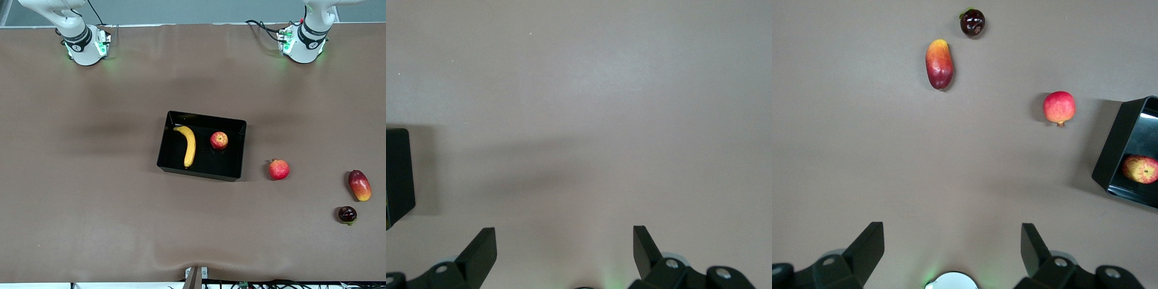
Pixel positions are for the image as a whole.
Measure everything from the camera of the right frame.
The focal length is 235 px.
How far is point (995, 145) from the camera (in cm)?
65.0
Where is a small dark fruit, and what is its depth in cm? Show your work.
Location: (971, 21)
Edge pixels: (960, 28), (984, 16)
Span in pixels = sqrt((984 - 960)**2 + (28 - 16)**2) = 27 px
Physical span ~ 6.1 cm
Distance = focal length * physical span / span in pixels = 235 * 6.1 / 27 = 53.1 cm
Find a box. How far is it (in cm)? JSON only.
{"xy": [1117, 156], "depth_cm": 54.2}
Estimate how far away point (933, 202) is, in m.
0.692
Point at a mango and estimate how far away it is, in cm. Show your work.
Location: (940, 63)
Edge pixels: (935, 40), (944, 88)
Span in pixels = sqrt((944 - 935)**2 + (88 - 40)**2) = 49 px
Physical span ~ 11.9 cm
Distance = focal length * physical span / span in pixels = 235 * 11.9 / 49 = 57.1 cm
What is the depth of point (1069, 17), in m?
0.581
